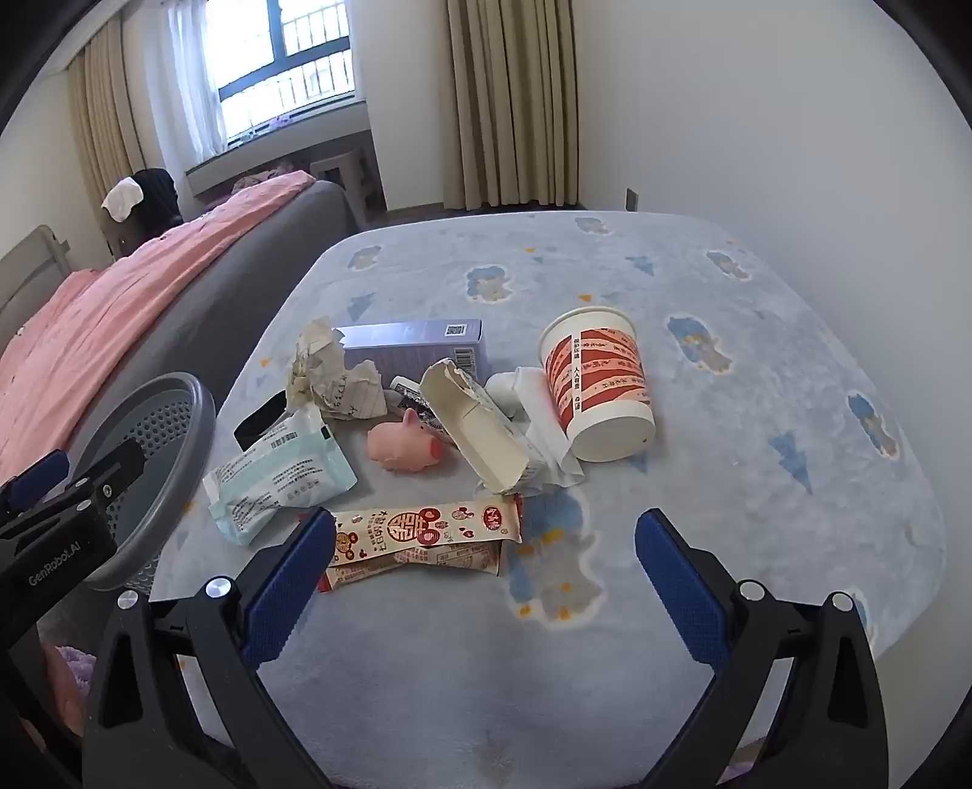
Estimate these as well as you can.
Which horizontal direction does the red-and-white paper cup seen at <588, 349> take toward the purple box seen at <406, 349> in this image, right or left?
left

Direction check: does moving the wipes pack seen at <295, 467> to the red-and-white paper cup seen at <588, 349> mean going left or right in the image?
right

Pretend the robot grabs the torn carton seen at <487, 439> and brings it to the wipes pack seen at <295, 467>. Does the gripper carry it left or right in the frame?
left

